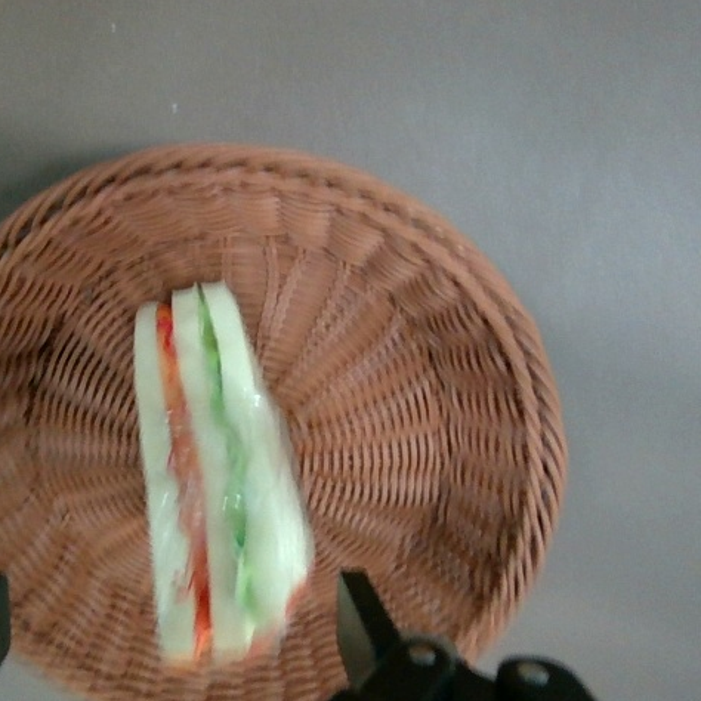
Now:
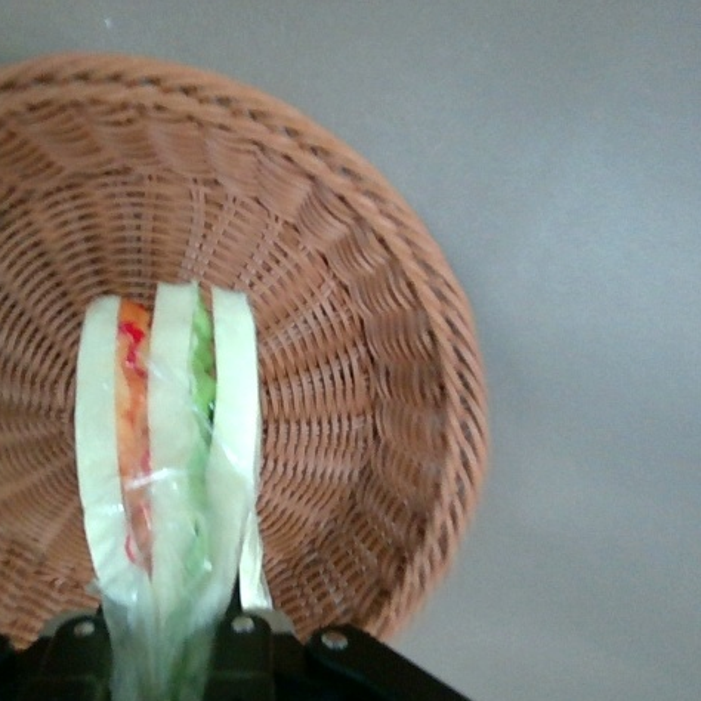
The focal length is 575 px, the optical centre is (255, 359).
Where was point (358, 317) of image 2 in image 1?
[426, 343]
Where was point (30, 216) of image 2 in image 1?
[117, 286]
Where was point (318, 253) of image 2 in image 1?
[385, 291]
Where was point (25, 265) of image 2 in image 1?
[117, 330]
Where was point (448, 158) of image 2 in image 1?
[494, 193]
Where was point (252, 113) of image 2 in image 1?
[328, 180]
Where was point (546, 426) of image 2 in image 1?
[607, 425]
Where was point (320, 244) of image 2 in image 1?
[387, 283]
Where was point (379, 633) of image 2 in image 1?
[480, 636]
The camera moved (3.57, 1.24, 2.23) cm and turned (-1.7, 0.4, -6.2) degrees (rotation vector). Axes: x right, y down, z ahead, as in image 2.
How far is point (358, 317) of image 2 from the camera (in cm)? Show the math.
In image 1: (426, 343)
Lens distortion: small
Corrected for the turn = (426, 343) rotated by (1.7, -0.4, 6.2) degrees = (423, 344)
Shift in x = 423 - 358 = 65 px
Pixels from centre = 423 - 255 = 168 px
Depth = (focal length × move right - pixels from centre × move ahead) / shift = (575 × 3.57 - 168 × 2.23) / 65 = (2052.75 - 374.64) / 65 = 1678.11 / 65 = 25.8 cm
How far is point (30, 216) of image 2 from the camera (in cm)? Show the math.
In image 1: (117, 286)
Lens distortion: small
Corrected for the turn = (117, 286) rotated by (1.7, -0.4, 6.2) degrees = (122, 254)
Shift in x = 122 - 30 = 92 px
Pixels from centre = 122 - 255 = -133 px
Depth = (focal length × move right - pixels from centre × move ahead) / shift = (575 × 3.57 - (-133) × 2.23) / 92 = (2052.75 - (-296.59)) / 92 = 2349.34 / 92 = 25.5 cm
